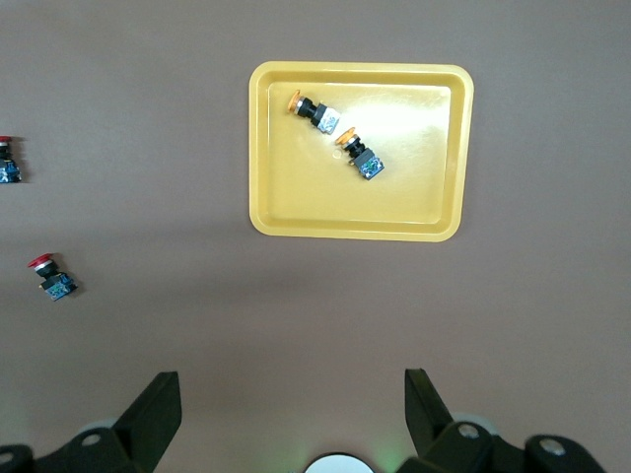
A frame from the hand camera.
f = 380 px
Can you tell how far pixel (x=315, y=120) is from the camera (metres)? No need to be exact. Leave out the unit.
0.58
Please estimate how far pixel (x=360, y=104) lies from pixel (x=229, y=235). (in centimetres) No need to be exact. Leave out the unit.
30
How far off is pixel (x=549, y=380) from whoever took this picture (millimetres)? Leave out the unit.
666
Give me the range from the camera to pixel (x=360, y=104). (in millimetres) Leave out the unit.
594
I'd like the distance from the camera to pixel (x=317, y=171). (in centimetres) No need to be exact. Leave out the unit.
62
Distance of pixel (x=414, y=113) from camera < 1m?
yep
